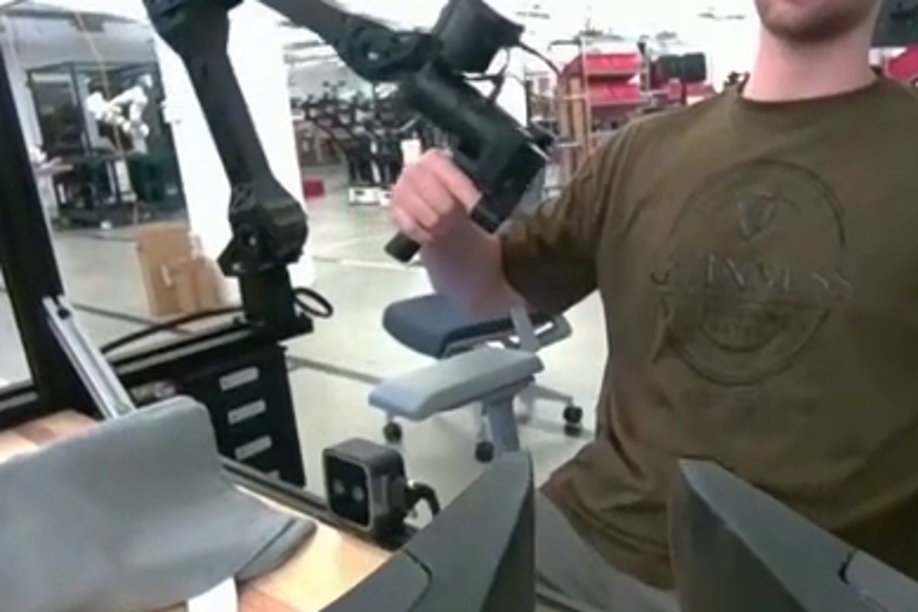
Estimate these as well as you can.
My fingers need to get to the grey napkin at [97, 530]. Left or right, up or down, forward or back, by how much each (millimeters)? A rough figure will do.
247 millimeters to the left, 176 millimeters down and 257 millimeters forward.
